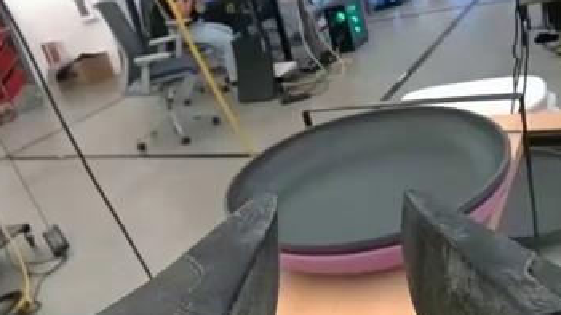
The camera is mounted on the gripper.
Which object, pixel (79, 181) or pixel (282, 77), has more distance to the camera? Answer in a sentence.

Between pixel (282, 77) and pixel (79, 181), the one that lies farther from the camera is pixel (282, 77).

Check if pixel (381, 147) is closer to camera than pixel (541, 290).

No

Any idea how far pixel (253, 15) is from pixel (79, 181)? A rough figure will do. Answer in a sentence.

Measured point to point, pixel (253, 15) and pixel (79, 181) are 6 ft apart.

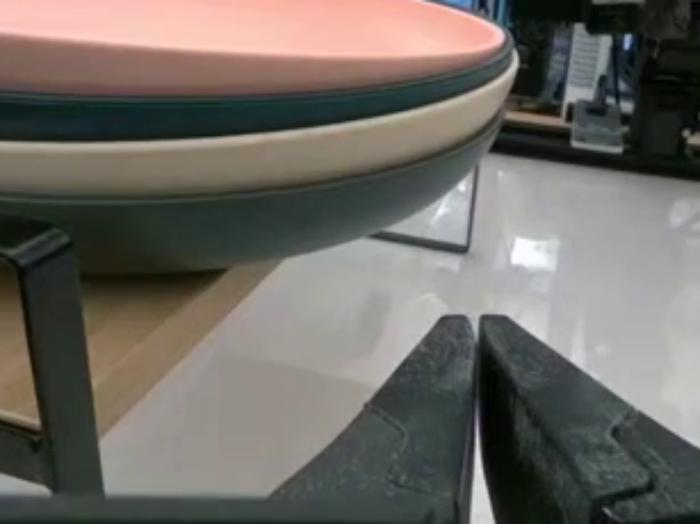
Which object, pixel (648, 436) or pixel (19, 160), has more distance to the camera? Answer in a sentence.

Between pixel (19, 160) and pixel (648, 436), the one that lies farther from the camera is pixel (19, 160).

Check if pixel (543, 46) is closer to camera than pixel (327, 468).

No

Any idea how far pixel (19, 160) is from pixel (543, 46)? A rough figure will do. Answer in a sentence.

Measured point to point, pixel (19, 160) and pixel (543, 46) are 3 ft apart.

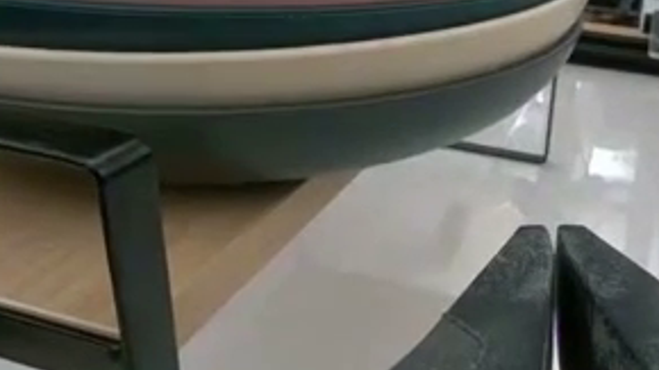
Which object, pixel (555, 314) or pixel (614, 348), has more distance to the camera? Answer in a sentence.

Between pixel (614, 348) and pixel (555, 314), the one that lies farther from the camera is pixel (555, 314).

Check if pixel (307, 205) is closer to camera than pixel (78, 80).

No

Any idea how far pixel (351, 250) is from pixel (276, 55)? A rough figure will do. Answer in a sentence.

Measured point to point, pixel (351, 250) and pixel (276, 55) are 1 ft apart.

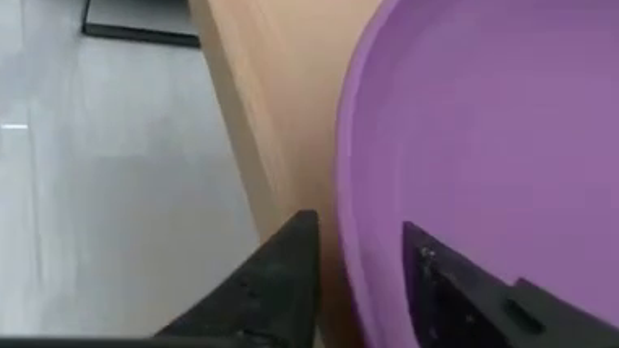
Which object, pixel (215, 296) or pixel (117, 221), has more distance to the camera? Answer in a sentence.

Between pixel (117, 221) and pixel (215, 296), the one that lies farther from the camera is pixel (117, 221).

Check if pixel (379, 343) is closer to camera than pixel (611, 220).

Yes

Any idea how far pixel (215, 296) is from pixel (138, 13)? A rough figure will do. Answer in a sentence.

Measured point to point, pixel (215, 296) and pixel (138, 13) are 1 ft apart.

